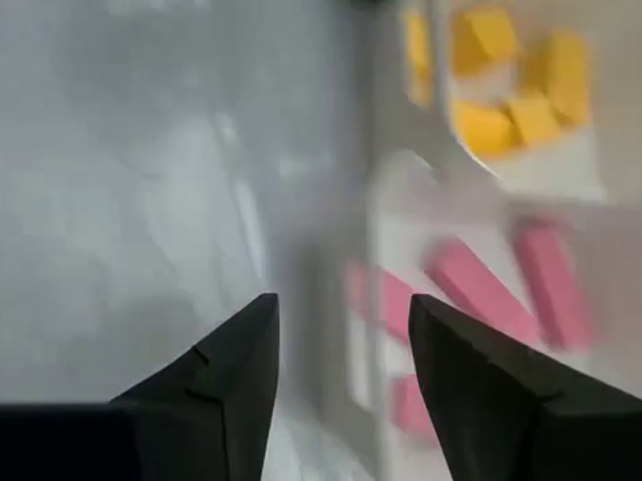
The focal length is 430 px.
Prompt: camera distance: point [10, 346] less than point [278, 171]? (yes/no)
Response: Yes

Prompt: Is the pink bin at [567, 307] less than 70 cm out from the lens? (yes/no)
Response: Yes

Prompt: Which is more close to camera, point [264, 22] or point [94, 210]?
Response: point [94, 210]

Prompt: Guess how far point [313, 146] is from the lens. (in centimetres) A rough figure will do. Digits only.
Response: 25

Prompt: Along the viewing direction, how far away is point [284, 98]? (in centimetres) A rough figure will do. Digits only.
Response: 25

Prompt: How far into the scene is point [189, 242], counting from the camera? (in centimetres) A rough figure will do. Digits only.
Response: 22

